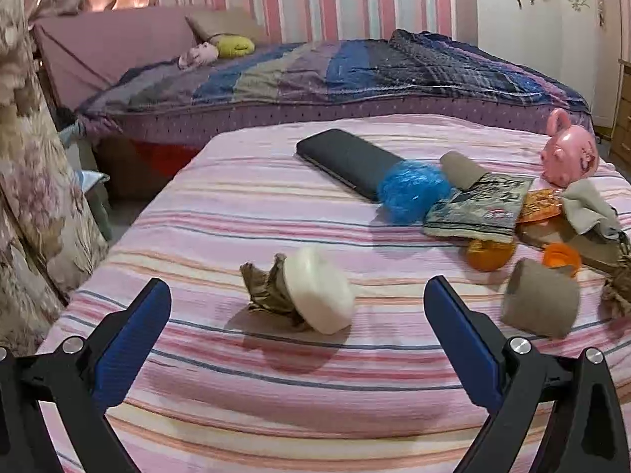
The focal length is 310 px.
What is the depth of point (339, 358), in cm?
17.1
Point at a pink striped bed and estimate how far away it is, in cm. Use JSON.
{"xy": [295, 402], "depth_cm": 14.7}
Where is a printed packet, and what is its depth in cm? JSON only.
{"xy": [478, 206], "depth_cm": 24.1}
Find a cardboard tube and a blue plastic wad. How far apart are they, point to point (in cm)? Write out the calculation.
Cardboard tube: at (538, 304), depth ≈ 14.4 cm
Blue plastic wad: at (411, 188), depth ≈ 25.7 cm
Offset across the image ≈ 9.4 cm
Depth offset = 25.7 − 14.4 = 11.3 cm
Distance = √(offset across the image² + depth offset²) = √(9.4² + 11.3²) = 14.7 cm
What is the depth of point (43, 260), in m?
0.329
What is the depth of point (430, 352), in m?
0.164
